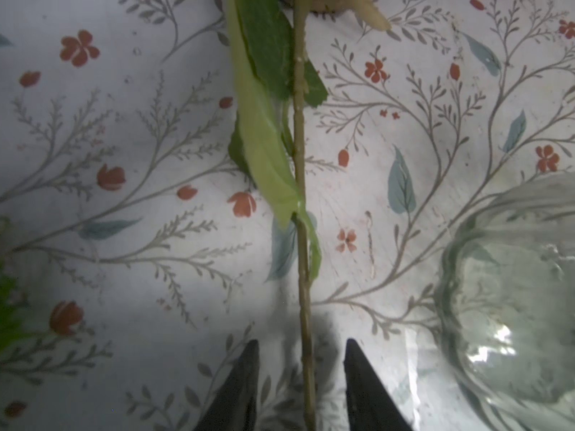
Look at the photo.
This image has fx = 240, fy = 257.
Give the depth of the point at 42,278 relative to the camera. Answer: about 9.9 centimetres
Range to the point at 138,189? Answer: about 10.7 centimetres
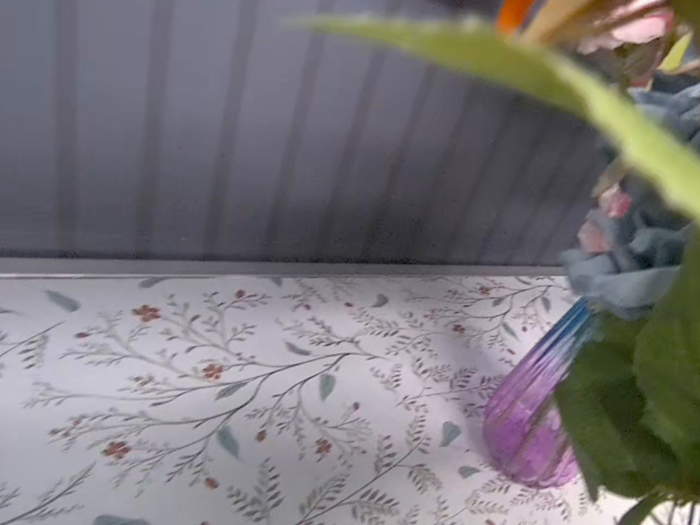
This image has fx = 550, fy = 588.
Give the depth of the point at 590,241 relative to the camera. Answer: about 18.3 centimetres
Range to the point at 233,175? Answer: about 56.5 centimetres
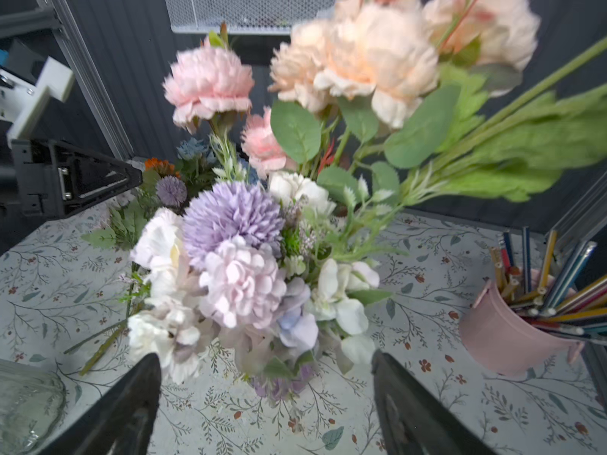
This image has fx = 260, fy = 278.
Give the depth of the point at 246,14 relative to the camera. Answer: about 39.1 centimetres
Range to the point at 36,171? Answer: about 19.5 centimetres
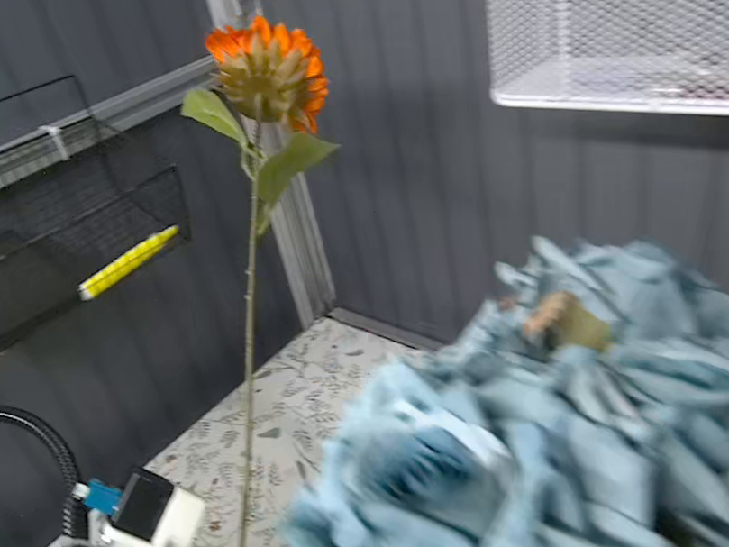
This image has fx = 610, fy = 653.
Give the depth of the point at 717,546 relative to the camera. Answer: about 13.1 centimetres
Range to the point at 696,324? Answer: about 19.6 centimetres
